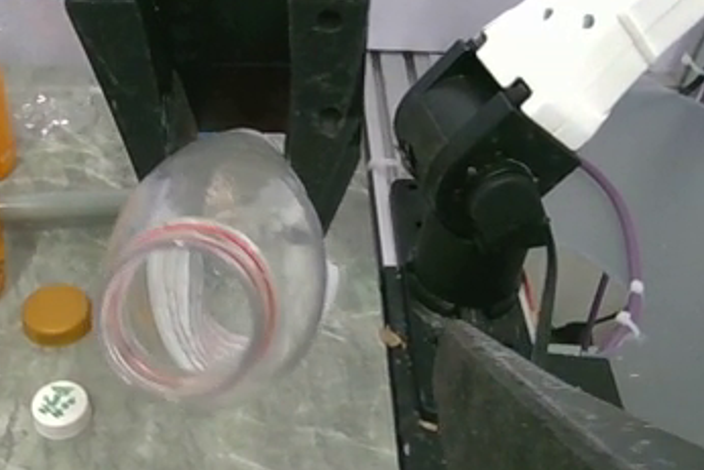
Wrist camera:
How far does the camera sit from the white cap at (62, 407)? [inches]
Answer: approx. 16.2 inches
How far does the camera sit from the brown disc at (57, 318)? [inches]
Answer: approx. 18.0 inches
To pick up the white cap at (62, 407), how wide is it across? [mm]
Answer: approx. 30 millimeters
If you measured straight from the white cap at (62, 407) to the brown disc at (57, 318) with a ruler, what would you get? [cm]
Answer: approx. 6.3 centimeters
